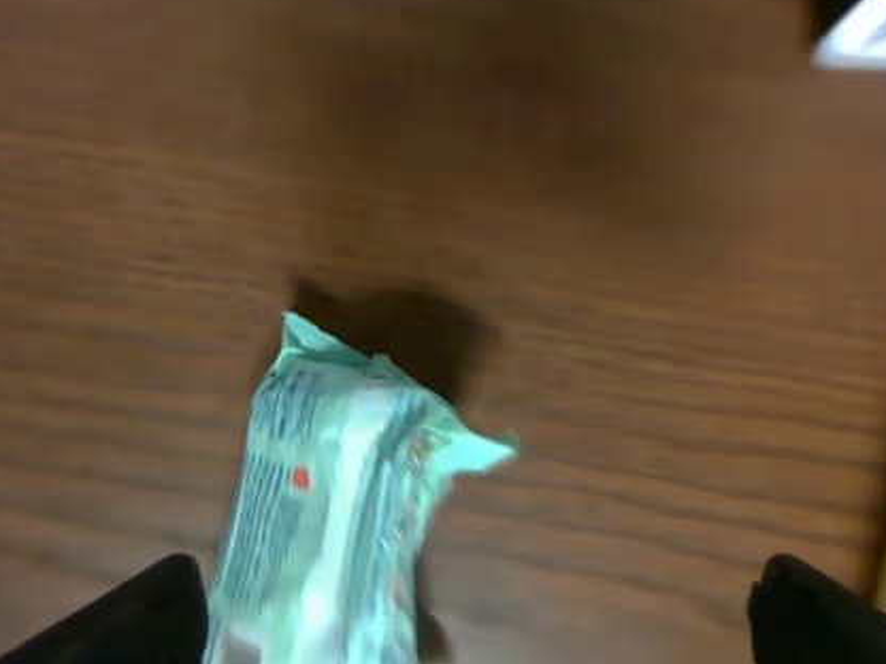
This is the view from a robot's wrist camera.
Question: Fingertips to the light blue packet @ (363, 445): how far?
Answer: 6.7 centimeters

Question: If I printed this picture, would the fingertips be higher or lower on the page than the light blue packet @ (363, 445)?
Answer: lower

